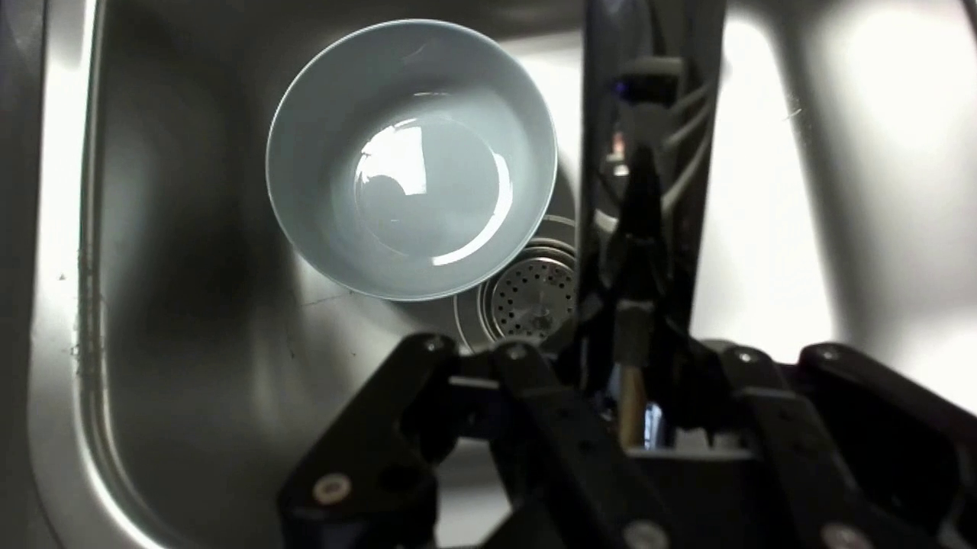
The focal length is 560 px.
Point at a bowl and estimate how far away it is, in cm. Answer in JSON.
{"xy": [412, 155], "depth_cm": 41.0}
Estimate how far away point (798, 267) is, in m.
0.380
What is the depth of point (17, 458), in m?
0.244
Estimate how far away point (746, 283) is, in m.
0.383
